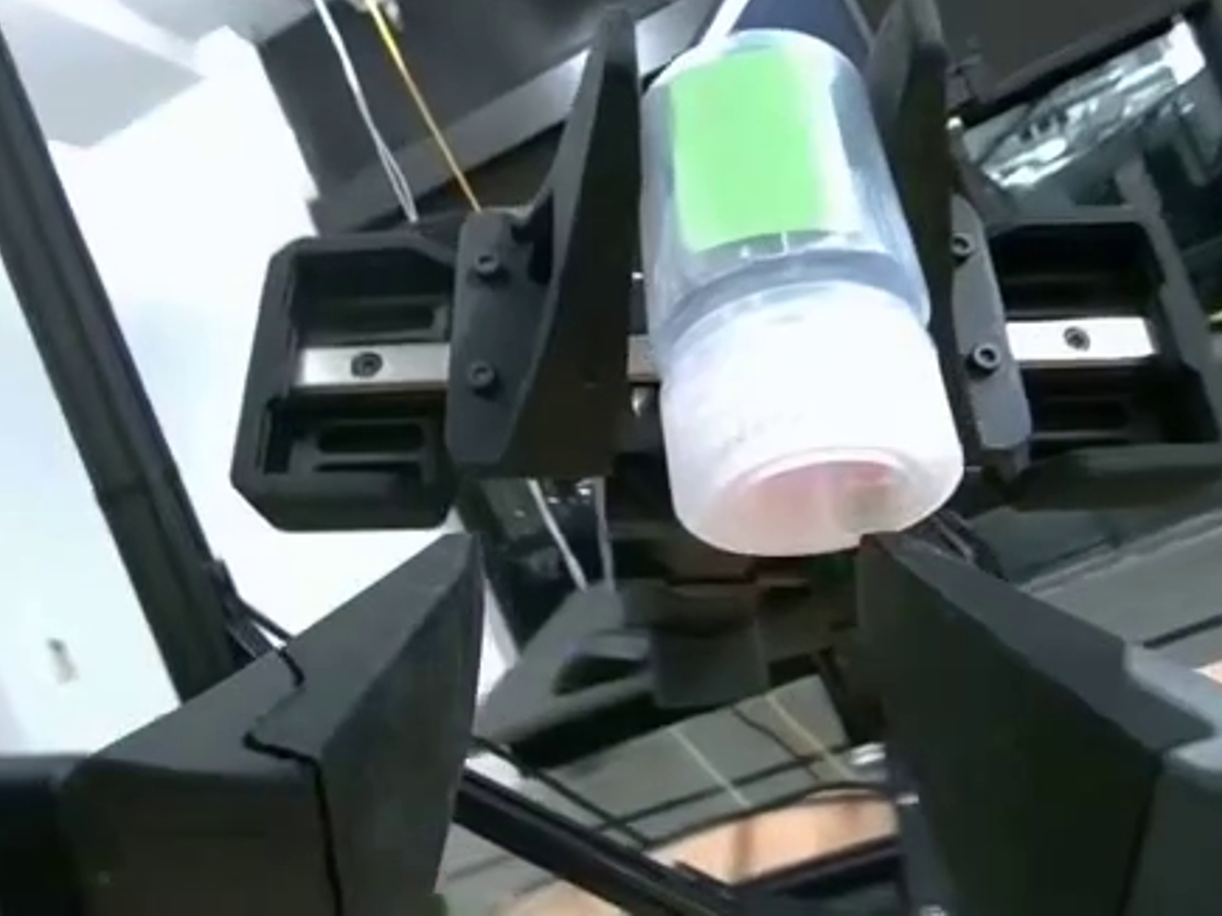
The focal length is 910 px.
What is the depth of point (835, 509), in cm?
12.4
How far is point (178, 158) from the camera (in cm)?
325.6
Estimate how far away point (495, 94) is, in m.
3.21
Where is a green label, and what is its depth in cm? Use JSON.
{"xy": [748, 150], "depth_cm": 13.3}
